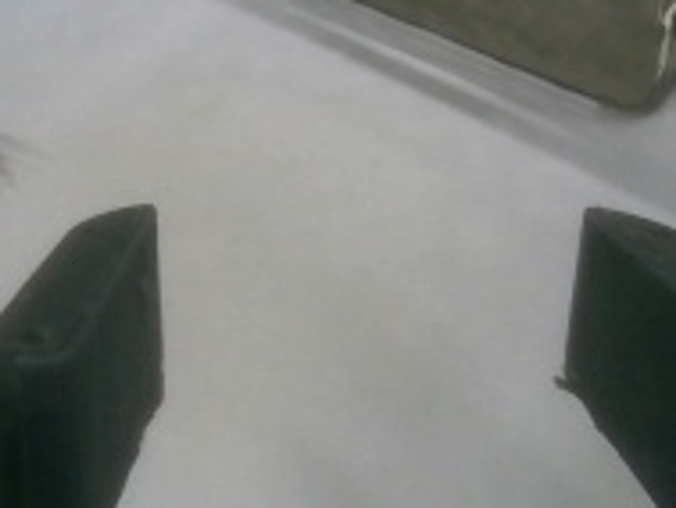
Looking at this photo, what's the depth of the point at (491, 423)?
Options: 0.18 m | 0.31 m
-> 0.18 m
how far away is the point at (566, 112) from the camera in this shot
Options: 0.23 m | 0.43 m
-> 0.23 m
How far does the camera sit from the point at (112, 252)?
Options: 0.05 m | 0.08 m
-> 0.08 m
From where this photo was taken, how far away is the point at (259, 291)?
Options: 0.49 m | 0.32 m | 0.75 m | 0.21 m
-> 0.21 m
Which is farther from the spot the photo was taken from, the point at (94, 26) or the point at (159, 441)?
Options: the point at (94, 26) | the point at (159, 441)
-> the point at (94, 26)
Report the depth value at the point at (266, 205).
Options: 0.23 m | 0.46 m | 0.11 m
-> 0.23 m
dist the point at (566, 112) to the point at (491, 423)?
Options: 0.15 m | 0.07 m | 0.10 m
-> 0.10 m
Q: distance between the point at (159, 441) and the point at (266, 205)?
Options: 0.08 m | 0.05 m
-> 0.08 m
